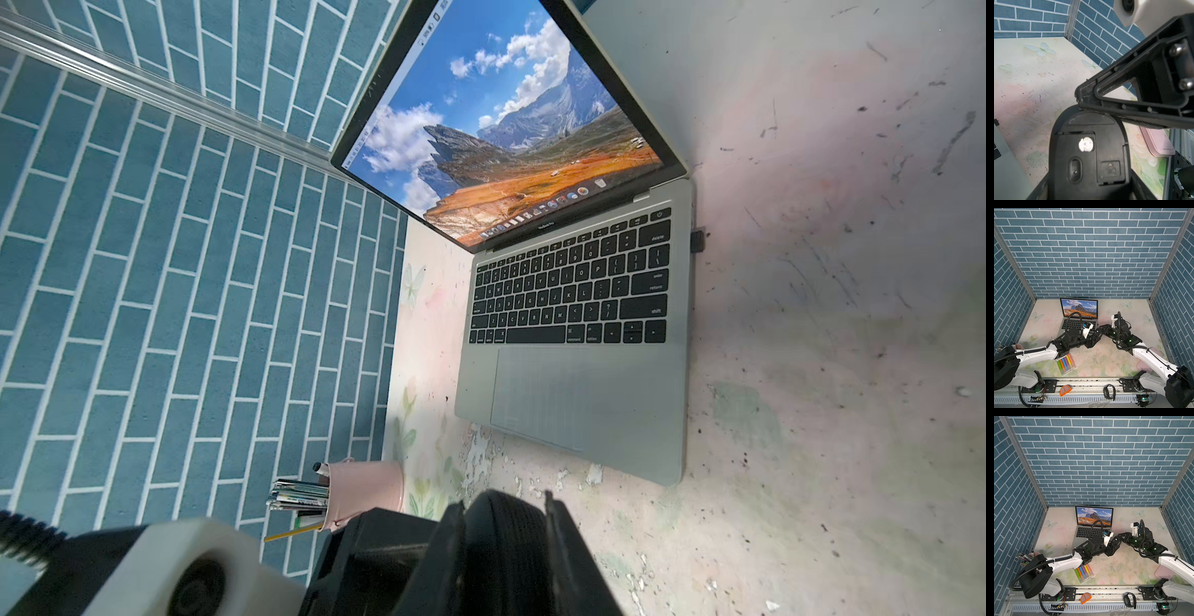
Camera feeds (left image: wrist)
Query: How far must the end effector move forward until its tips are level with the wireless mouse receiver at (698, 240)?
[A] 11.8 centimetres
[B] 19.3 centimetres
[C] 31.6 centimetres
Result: [B]
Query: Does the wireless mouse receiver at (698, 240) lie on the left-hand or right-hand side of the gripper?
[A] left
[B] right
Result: [B]
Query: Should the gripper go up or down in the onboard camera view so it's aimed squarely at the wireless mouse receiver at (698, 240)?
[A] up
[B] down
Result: [A]
